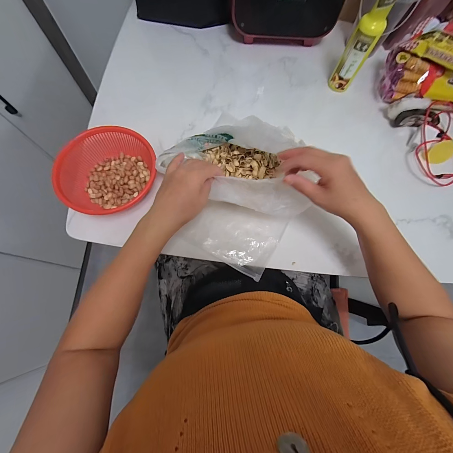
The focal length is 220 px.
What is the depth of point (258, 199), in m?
0.350
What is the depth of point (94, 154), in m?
0.392
